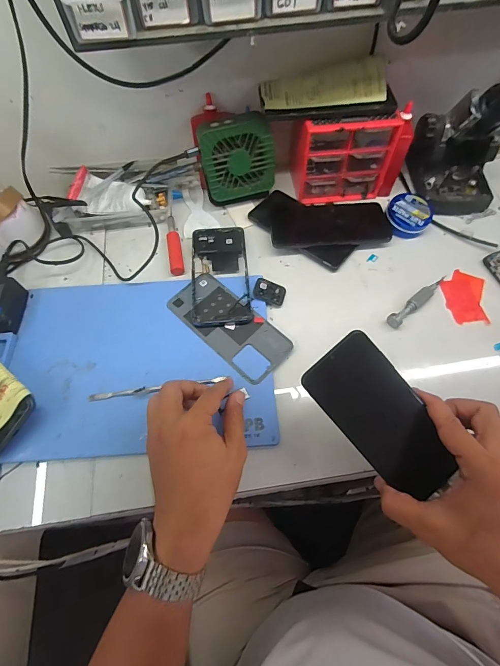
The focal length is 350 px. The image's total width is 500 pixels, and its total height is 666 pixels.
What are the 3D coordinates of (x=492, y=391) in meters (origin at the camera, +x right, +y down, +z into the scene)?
(0.280, 0.068, 0.400)

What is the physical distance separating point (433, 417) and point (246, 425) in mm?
181

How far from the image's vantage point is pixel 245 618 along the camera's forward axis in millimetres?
454

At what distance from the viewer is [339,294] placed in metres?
0.458

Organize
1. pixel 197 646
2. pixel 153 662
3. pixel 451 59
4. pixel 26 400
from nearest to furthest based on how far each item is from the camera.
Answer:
pixel 153 662 < pixel 26 400 < pixel 197 646 < pixel 451 59

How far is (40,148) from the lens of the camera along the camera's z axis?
0.485 metres

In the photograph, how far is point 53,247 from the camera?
0.497 metres

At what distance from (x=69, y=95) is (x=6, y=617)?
24.34 inches

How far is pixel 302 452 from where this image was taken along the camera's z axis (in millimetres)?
374

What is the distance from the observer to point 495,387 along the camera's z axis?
0.400 metres

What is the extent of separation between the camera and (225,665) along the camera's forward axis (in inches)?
17.09

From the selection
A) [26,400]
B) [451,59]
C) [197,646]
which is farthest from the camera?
[451,59]

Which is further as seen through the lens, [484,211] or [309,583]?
[484,211]

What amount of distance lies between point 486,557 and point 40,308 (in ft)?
1.723

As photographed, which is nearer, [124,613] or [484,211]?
[124,613]

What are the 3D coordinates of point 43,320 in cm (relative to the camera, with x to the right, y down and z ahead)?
(-26.2, -1.6, 44.0)

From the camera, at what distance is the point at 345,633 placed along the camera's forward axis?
0.337 metres

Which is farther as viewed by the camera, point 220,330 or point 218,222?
point 218,222

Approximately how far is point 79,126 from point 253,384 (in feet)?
1.418

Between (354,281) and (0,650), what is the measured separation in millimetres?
567

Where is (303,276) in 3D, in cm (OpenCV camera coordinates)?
(7.2, -7.7, 47.2)

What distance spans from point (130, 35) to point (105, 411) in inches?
14.14

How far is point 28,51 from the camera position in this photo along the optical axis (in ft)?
1.353
